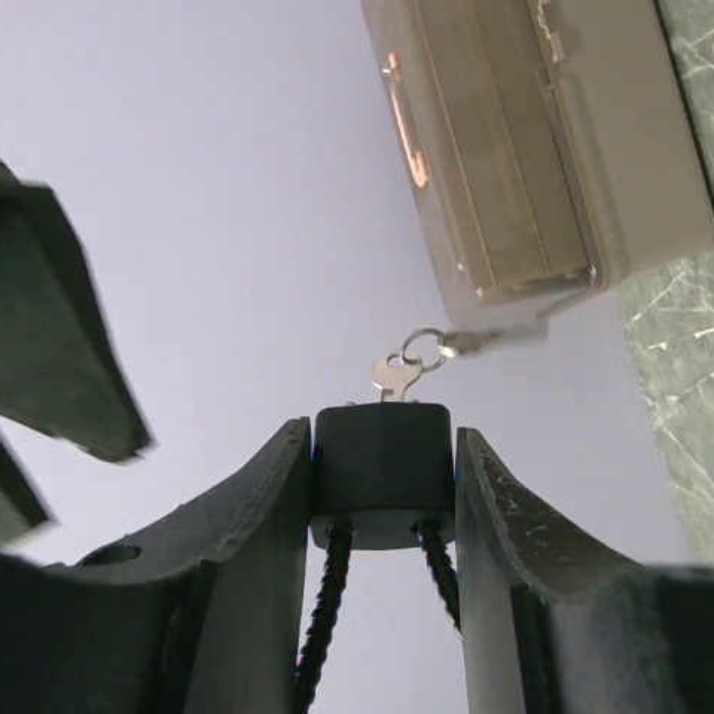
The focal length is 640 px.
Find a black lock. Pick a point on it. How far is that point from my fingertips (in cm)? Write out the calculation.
Where the fingertips would meet: at (391, 436), depth ≈ 14.9 cm
Black lock: at (381, 490), depth ≈ 13.7 cm
Forward = object depth − fingertip depth = 13.7 − 14.9 = -1.2 cm
Right of the fingertips ≈ -0.2 cm
Down from the fingertips ≈ 1.0 cm
Total distance = √(forward² + right² + down²) = √((-1.2)² + (-0.2)² + 1.0²) = 1.6 cm
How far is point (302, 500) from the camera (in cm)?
12.2
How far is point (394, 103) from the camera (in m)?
0.65
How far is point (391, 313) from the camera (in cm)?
76.2
